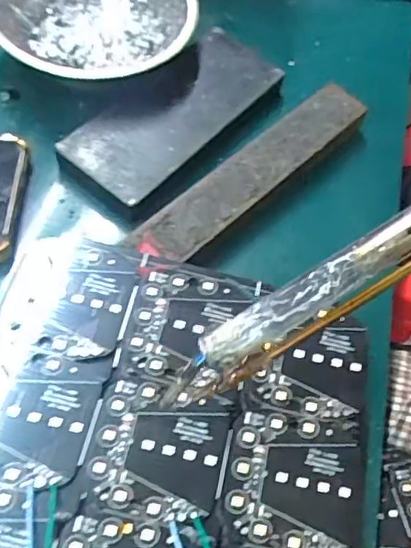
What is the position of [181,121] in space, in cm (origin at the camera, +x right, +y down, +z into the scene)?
(-1.4, -9.2, 33.5)

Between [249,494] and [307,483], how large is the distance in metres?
0.024

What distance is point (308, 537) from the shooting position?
0.199 meters

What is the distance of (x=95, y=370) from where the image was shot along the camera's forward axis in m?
0.223

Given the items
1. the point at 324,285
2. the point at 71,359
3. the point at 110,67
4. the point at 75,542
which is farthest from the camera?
the point at 110,67

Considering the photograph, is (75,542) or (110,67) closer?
(75,542)

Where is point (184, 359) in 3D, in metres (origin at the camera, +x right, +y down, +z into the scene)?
(-0.009, 0.036, 0.229)

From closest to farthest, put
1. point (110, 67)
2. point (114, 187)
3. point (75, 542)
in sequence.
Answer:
point (75, 542) → point (114, 187) → point (110, 67)

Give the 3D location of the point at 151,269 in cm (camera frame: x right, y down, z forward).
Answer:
(-2.5, -0.2, 24.9)

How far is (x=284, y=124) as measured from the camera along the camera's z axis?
340 mm

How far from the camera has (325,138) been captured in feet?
1.104

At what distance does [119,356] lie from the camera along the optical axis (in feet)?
0.744

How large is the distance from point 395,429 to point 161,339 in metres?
0.211

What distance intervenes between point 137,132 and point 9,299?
13.9 cm

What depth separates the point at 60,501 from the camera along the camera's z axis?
0.195 m

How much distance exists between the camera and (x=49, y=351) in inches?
8.78

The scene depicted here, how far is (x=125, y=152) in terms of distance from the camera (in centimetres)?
31.5

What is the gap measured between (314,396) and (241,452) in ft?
0.131

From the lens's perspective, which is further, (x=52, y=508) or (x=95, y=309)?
(x=95, y=309)

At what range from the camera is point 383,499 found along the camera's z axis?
0.305 m

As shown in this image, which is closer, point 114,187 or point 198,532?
point 198,532

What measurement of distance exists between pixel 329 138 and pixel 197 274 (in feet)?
0.470

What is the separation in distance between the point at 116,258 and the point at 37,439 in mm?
87
